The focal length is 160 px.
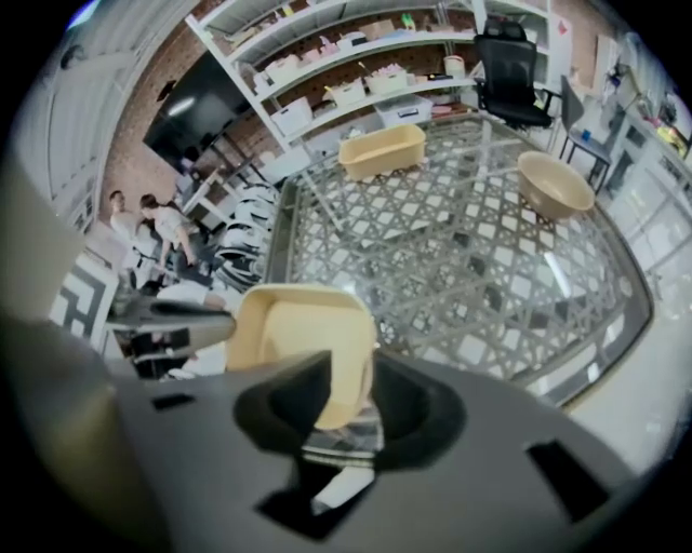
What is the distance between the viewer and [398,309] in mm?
179

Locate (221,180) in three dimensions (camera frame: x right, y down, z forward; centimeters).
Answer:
(-171.3, -118.6, 163.1)

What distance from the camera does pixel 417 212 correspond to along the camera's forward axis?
22.5 centimetres

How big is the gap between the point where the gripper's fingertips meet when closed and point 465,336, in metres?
0.13

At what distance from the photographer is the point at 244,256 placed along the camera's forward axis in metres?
1.09

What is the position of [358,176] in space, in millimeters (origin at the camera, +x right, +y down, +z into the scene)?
(14, -182, 286)

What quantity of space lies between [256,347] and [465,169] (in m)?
0.43

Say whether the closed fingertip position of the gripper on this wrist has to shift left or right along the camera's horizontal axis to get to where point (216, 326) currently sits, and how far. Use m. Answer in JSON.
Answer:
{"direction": "left", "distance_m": 0.126}

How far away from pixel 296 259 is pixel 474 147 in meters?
0.42

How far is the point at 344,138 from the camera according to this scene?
4.113 feet

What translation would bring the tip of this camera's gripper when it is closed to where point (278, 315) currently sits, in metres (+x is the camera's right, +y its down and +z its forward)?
(-0.085, 0.004, 0.083)

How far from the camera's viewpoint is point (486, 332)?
0.13m

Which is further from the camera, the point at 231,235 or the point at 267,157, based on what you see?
the point at 267,157

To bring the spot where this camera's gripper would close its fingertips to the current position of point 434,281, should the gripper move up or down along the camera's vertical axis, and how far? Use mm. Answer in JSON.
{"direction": "up", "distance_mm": 41}

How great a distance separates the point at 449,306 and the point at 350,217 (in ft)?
0.67

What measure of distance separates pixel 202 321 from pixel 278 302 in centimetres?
9.1

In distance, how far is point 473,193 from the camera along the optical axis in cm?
20.0

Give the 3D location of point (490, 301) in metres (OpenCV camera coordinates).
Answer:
(0.149, 0.034, 0.141)

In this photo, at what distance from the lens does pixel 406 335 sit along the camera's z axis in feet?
0.54

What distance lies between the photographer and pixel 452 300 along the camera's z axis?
15.9 centimetres

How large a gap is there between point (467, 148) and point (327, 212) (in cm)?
32.5

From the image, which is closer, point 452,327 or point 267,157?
point 452,327

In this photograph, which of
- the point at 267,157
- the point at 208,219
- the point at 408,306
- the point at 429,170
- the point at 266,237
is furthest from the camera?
the point at 208,219

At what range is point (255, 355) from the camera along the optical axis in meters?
0.18

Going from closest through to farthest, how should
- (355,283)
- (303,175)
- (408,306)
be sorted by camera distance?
(408,306)
(355,283)
(303,175)

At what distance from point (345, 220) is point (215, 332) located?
242 mm

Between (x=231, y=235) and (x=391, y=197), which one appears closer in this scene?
(x=391, y=197)
